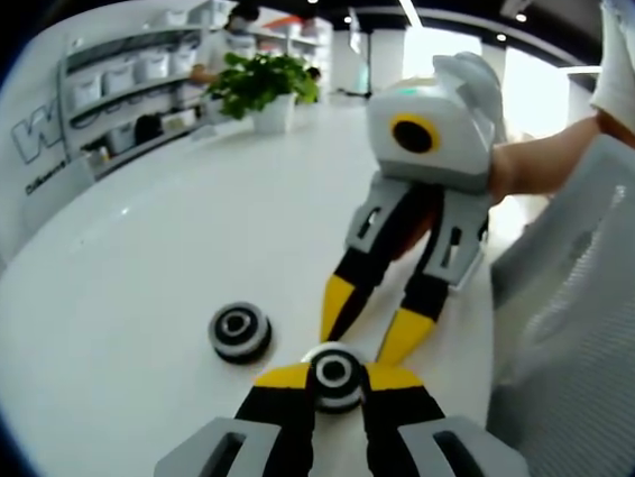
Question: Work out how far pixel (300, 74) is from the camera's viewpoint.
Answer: 60.7 centimeters

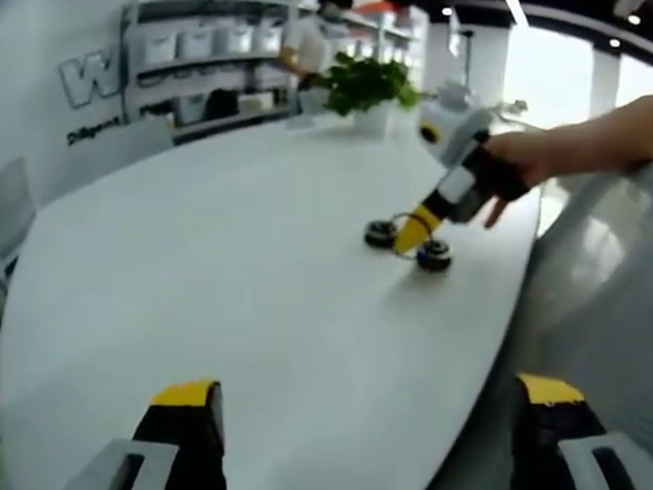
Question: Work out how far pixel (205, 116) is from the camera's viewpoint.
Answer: 211.7 centimeters

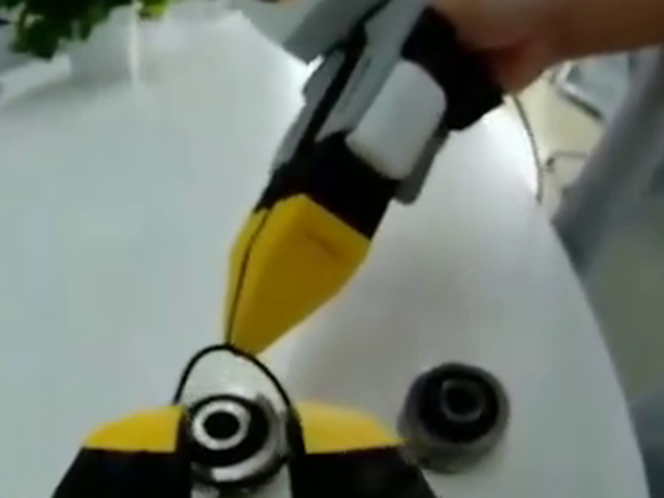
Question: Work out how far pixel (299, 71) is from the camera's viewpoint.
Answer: 61.2 centimeters

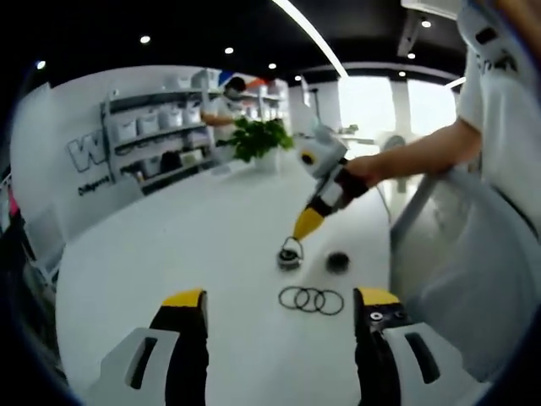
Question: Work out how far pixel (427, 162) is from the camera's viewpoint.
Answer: 24.0 centimeters

